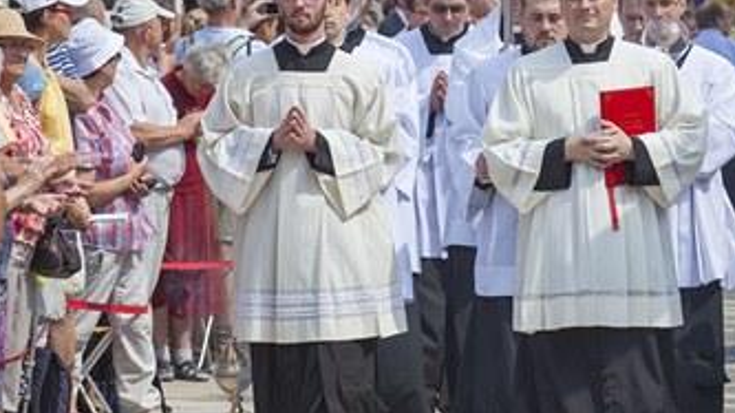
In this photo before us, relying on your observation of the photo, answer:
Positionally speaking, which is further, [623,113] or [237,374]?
[237,374]

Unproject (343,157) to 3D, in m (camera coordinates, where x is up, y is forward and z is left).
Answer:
(0.17, 12.48, 0.09)

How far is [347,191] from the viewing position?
1250cm

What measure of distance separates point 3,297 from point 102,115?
250 centimetres

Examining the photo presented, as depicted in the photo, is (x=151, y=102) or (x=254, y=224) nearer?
(x=254, y=224)

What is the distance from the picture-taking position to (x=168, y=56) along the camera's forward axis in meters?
18.4

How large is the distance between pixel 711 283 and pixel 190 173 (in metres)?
3.67

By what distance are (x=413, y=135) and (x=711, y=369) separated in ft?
4.90

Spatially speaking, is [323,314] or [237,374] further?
[237,374]

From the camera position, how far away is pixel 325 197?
1254cm

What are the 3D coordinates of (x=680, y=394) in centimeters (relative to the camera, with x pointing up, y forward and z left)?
(-74, 1386, -123)

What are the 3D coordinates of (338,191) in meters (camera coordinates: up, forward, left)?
(0.05, 12.50, 0.10)

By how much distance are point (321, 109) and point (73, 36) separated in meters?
2.23

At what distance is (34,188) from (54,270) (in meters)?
2.02

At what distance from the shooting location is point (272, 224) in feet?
41.3

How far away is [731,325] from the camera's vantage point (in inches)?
801

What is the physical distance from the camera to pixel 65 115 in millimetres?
13211

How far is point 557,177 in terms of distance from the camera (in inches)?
479

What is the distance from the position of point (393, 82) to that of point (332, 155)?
1.42m

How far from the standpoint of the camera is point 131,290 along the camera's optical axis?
14838 millimetres

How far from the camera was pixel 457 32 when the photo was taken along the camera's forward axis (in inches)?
589
